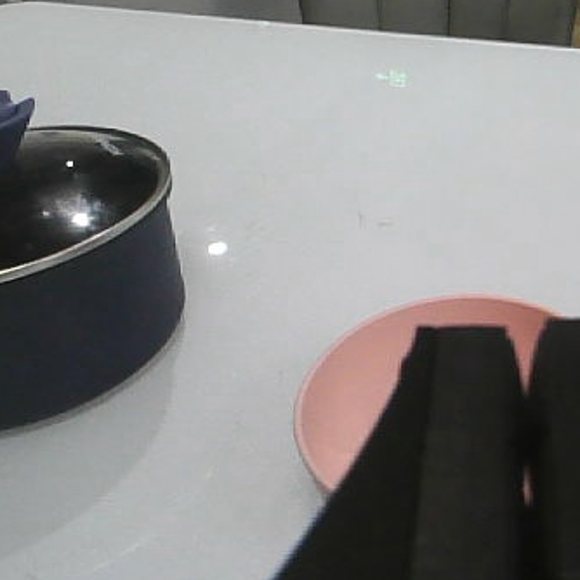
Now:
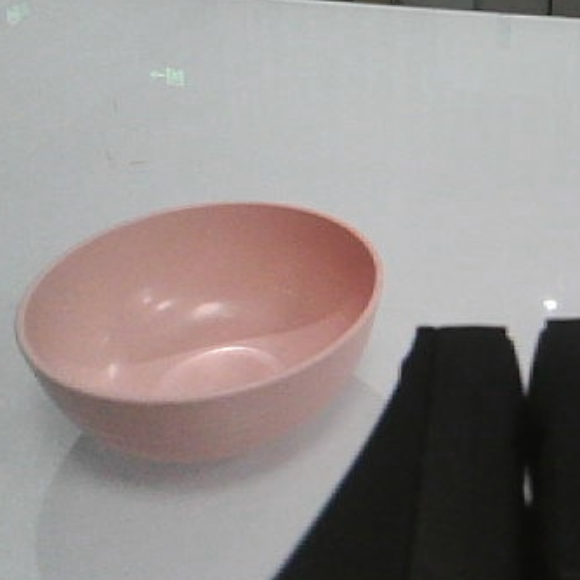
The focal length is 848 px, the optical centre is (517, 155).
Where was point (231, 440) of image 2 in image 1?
hidden
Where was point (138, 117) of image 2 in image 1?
[383, 174]
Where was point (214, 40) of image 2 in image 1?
[449, 91]
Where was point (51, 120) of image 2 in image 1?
[310, 176]
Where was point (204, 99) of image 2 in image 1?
[441, 157]
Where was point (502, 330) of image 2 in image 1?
on the gripper
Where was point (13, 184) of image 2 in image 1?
[279, 243]
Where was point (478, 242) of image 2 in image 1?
out of view
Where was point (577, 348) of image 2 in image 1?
on the gripper
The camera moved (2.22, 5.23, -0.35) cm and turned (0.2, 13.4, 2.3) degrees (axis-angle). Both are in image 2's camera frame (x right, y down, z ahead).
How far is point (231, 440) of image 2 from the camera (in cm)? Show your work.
In image 1: hidden, so can't triangulate
Estimated depth ≈ 29.8 cm
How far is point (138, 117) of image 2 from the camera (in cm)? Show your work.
In image 1: (383, 174)
Lens distortion: small
Corrected for the turn = (383, 174) rotated by (-0.2, -13.4, -2.3) degrees = (169, 188)
Disparity in y = 188 - 117 = 71 px
Pixels from centre = 188 - 155 = 33 px
Depth = (focal length × move down - pixels from centre × move ahead) / disparity = (848 × 5.23 - 33 × (-0.35)) / 71 = (4435.04 - (-11.55)) / 71 = 4446.59 / 71 = 62.6 cm
